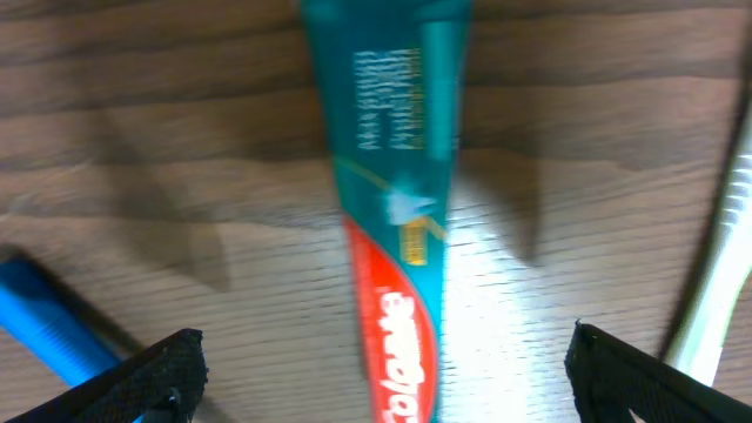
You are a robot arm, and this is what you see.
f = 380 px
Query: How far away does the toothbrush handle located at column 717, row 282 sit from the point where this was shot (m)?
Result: 0.113 m
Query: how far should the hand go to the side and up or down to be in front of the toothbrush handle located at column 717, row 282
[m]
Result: 0.102 m to the right, 0.004 m up
